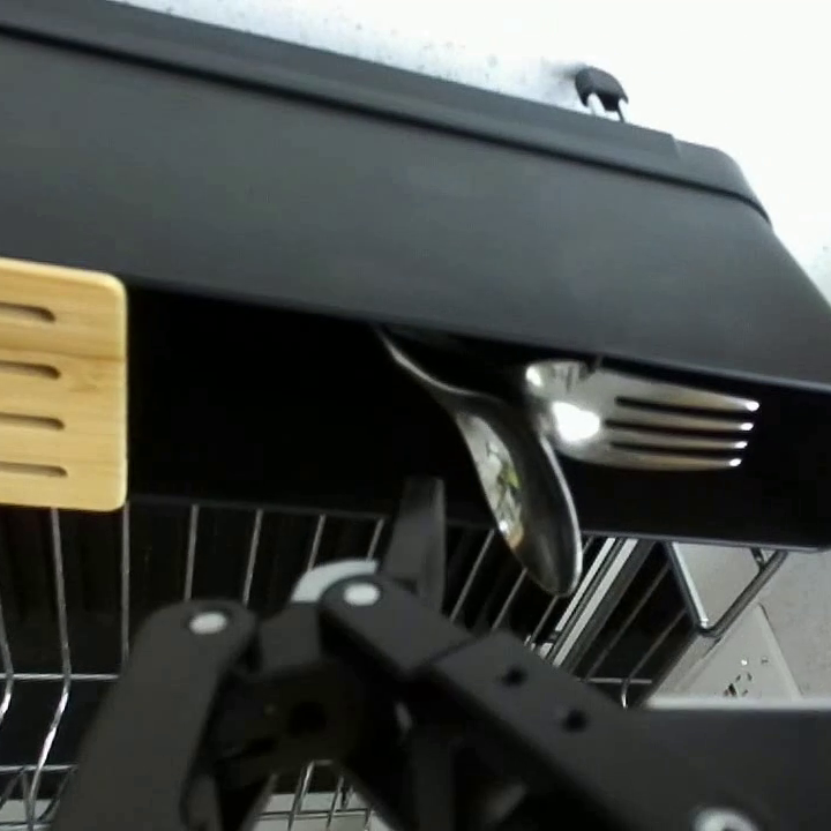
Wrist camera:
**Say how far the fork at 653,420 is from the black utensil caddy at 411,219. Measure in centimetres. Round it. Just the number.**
8

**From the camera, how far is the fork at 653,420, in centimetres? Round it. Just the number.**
20

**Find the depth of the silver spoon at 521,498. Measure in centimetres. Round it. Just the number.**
21

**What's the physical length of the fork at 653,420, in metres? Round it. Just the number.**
0.05

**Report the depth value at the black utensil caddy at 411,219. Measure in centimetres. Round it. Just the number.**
20

